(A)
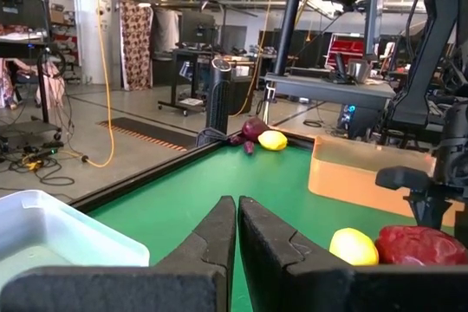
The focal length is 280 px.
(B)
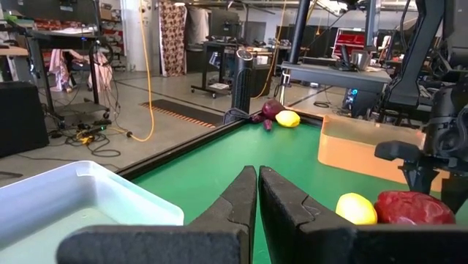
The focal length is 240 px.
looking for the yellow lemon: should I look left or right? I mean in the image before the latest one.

right

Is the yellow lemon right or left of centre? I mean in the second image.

right

